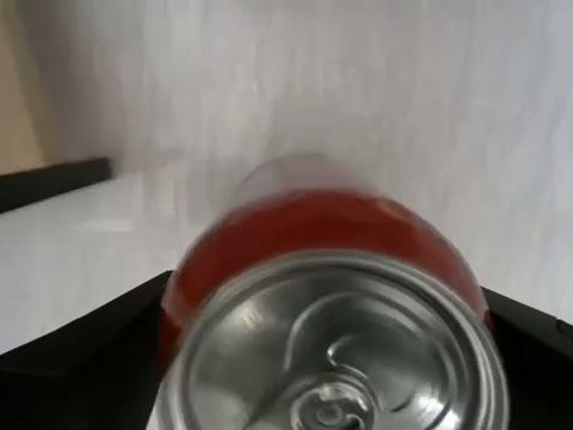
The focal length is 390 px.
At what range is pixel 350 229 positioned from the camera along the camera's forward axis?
0.069m

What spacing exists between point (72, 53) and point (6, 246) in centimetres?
9.7

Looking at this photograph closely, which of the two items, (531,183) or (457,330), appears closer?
(457,330)

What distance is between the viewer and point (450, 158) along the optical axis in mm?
171

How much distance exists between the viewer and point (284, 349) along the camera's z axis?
6.8cm

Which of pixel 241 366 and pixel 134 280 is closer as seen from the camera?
pixel 241 366

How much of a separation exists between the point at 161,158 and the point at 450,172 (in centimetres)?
12.7

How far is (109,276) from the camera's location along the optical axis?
0.181 meters

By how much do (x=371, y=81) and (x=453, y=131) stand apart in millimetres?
41

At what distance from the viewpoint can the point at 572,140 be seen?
0.559 ft

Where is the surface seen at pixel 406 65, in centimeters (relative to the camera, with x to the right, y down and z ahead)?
(4.9, -6.2, 16.2)

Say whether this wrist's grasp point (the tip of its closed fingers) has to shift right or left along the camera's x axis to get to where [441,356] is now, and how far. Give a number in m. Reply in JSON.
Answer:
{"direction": "right", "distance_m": 0.023}

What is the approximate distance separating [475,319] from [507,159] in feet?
0.425

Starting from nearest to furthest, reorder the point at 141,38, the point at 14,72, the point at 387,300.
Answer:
the point at 387,300 → the point at 14,72 → the point at 141,38

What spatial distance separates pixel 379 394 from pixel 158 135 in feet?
0.456

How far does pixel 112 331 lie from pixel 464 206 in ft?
0.514

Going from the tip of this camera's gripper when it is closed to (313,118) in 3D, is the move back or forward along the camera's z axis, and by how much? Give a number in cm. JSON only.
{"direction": "forward", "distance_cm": 5.7}

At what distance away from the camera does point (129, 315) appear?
74 mm

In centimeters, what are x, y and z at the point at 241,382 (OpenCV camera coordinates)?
(-0.8, 3.0, 6.8)

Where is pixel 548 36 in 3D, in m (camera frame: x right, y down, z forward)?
(0.105, -0.072, 0.161)

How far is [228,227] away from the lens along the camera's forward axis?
0.247ft

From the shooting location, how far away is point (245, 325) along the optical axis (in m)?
0.066

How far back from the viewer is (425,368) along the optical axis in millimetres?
68

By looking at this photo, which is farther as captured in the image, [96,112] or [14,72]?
[96,112]

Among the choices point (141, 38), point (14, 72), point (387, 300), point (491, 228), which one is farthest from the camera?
point (491, 228)

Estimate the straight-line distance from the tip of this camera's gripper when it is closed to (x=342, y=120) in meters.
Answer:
0.086

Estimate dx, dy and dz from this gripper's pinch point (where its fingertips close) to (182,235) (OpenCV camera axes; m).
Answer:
(-0.052, -0.010, 0.067)
